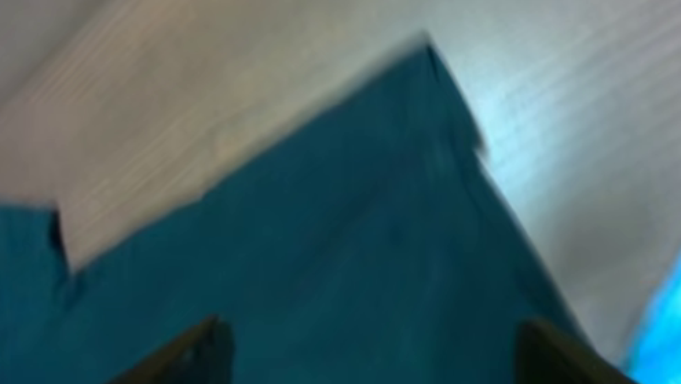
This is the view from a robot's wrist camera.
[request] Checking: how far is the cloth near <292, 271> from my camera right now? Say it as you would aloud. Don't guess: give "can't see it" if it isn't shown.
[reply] three hundred fifteen millimetres
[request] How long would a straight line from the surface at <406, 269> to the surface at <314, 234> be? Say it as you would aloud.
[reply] sixty-seven millimetres
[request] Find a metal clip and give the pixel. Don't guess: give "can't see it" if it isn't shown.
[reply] can't see it
